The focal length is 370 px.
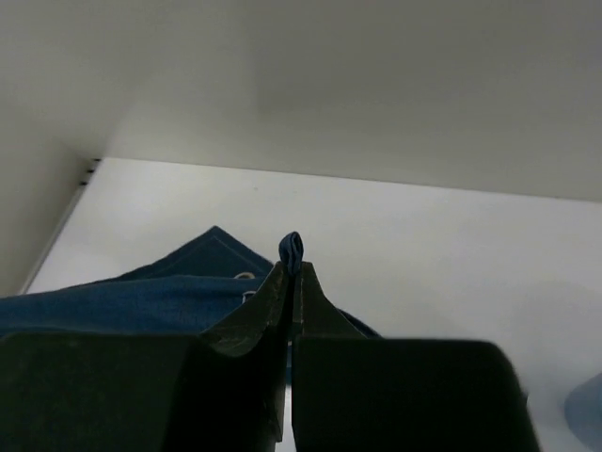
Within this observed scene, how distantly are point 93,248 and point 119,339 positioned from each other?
688mm

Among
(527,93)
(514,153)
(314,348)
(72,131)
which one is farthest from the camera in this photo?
(72,131)

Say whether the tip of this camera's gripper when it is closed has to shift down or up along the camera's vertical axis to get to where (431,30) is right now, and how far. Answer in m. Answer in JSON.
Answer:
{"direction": "up", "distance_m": 0.171}

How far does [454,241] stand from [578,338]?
0.516 feet

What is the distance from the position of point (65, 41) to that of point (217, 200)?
0.277 meters

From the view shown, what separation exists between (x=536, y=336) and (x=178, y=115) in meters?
0.514

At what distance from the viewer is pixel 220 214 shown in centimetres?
57.7

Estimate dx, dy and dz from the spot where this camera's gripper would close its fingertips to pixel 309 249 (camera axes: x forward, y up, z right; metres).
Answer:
(0.356, -0.016, 0.007)

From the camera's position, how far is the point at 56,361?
3.2 cm

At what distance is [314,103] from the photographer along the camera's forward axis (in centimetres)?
40.9

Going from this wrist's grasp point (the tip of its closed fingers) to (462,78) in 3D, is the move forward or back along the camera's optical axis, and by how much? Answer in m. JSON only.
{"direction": "forward", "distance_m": 0.174}

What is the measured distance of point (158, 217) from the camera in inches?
24.09

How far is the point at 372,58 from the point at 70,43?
35.6 centimetres

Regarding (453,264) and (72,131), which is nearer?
(453,264)

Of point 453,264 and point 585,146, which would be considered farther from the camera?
point 453,264

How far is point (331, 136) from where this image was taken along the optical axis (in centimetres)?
45.8

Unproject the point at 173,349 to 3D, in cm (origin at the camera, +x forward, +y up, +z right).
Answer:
(3.3, -1.1, -1.2)

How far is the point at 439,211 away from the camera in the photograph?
1.563 feet

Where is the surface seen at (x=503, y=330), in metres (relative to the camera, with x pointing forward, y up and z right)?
(0.395, -0.116, 0.210)

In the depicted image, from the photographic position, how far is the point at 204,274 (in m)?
0.529

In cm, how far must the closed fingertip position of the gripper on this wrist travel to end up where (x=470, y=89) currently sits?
27.6

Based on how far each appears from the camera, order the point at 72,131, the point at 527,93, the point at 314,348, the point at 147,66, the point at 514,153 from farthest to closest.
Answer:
1. the point at 72,131
2. the point at 147,66
3. the point at 514,153
4. the point at 527,93
5. the point at 314,348

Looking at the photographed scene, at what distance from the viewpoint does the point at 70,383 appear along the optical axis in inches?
1.21

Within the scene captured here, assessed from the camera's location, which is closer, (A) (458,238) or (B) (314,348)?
(B) (314,348)

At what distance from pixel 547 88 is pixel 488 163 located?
0.399 feet

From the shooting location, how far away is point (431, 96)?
35.4 cm

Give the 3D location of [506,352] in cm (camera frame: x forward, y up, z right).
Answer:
(38.6, -13.6, 20.8)
